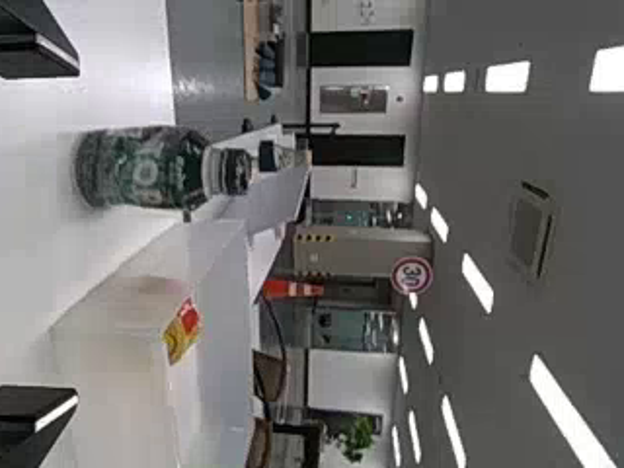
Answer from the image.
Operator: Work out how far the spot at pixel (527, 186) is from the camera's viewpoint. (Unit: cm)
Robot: Maybe 403.1 cm.
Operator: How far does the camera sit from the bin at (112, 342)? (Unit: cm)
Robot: Roughly 29.2 cm.
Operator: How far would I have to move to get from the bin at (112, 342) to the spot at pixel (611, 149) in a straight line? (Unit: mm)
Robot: I get 3422 mm.
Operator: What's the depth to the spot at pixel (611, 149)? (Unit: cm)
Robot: The depth is 290.5 cm.
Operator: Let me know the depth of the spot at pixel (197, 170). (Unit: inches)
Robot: 12.3 in, roughly.
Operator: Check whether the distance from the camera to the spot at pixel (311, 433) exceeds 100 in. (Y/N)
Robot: N.
